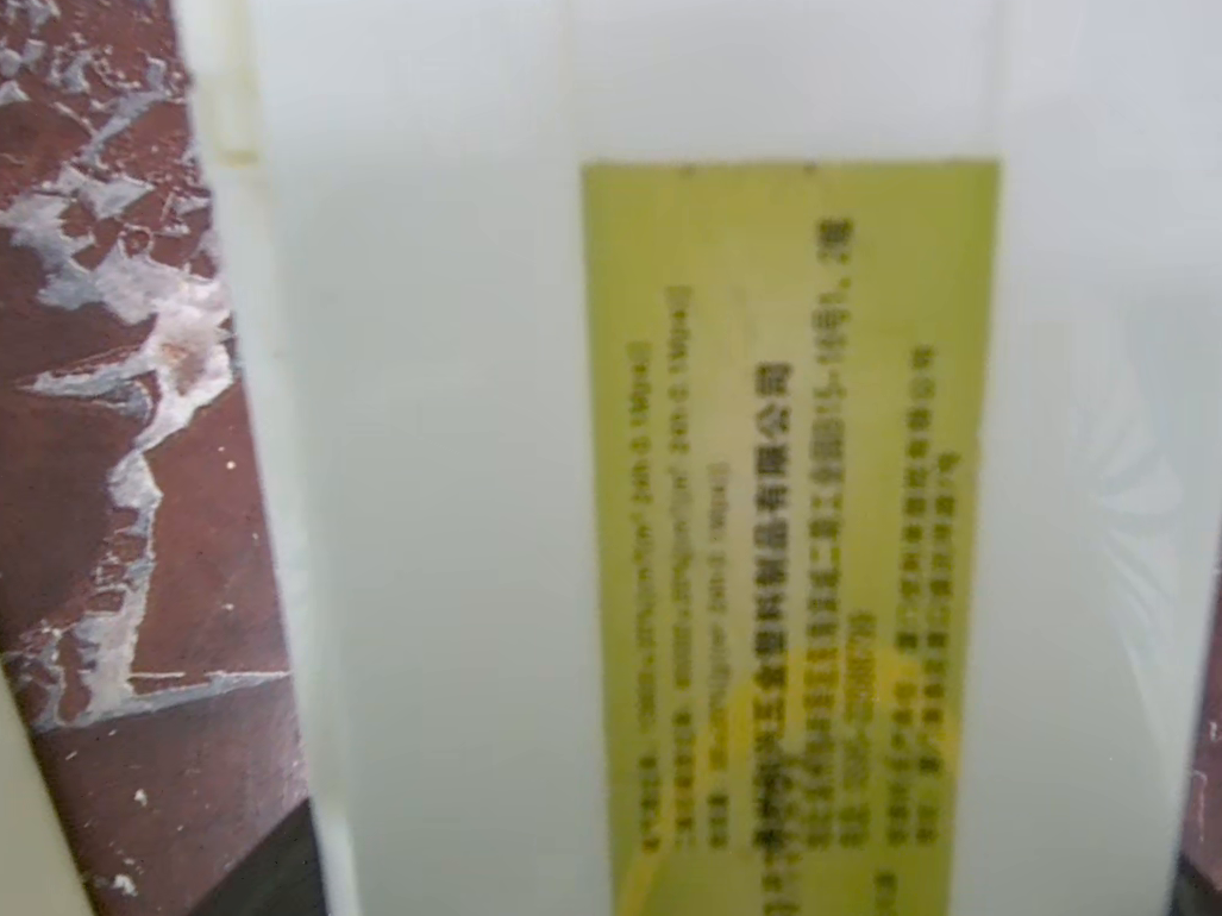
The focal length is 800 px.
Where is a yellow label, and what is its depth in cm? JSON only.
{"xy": [785, 287], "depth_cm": 5.8}
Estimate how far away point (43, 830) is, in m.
0.169
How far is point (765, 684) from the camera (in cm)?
6.5
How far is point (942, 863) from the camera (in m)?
0.069
